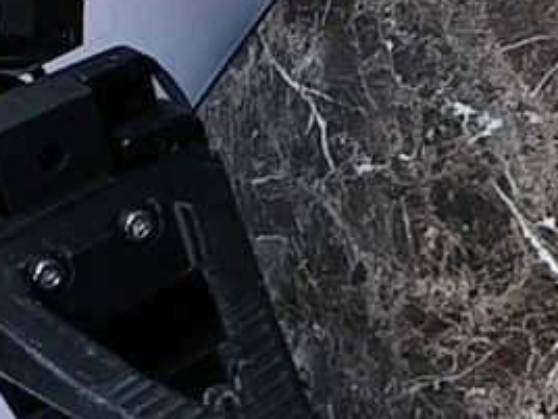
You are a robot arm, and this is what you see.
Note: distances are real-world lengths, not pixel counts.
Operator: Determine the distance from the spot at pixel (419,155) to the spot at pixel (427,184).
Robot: Looks like 23 millimeters.
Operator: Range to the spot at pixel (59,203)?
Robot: Close to 145 millimeters.
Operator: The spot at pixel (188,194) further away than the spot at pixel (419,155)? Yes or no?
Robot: No
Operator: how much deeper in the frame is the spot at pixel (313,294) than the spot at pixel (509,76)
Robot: Approximately 106 millimeters.
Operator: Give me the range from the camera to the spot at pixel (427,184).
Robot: Estimated at 465 millimeters.
